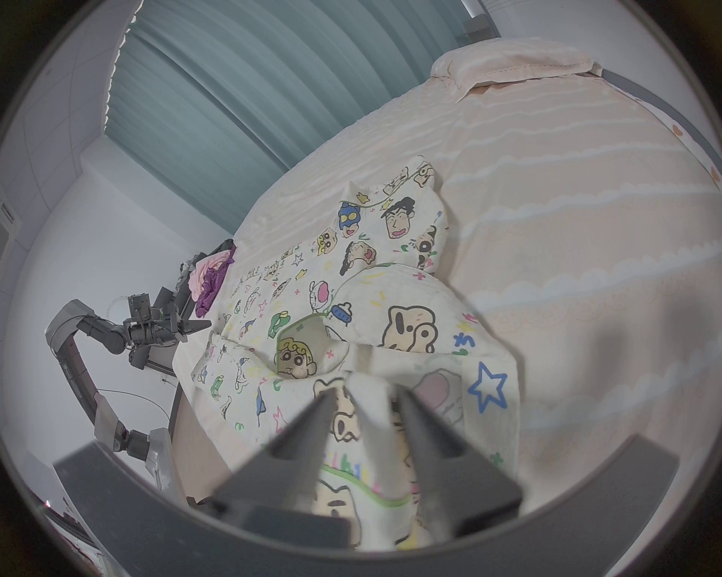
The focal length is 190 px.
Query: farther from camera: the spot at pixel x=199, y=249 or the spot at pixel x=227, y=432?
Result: The spot at pixel x=199, y=249
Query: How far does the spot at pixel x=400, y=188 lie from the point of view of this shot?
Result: 0.248m
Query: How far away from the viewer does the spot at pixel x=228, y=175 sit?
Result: 1.564m
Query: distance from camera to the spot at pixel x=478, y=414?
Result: 0.087m
